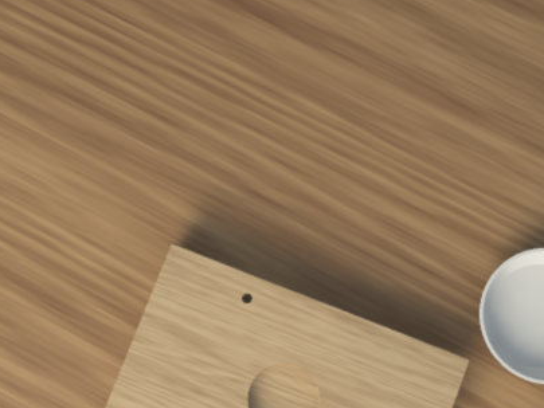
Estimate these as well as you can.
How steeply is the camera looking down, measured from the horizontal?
80°
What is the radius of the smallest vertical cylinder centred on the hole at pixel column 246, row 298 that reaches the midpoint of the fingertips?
3 inches
